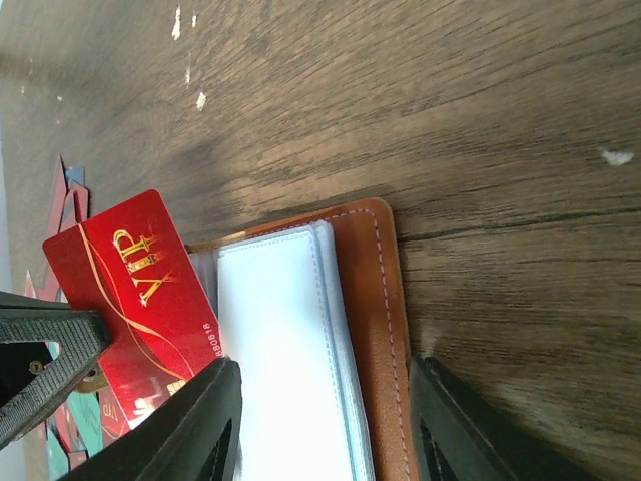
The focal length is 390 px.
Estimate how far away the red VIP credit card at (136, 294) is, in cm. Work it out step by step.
Actual span ≈ 7.1 cm
Endpoints: (97, 215), (179, 380)
Span in the image = √((179 - 97)² + (380 - 215)²) = 184 px
Distance = focal length · actual span / span in the image = 390 · 7.1 / 184 = 15.0 cm
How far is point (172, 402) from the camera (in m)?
0.070
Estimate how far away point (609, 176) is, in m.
0.069
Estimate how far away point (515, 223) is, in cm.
8.1
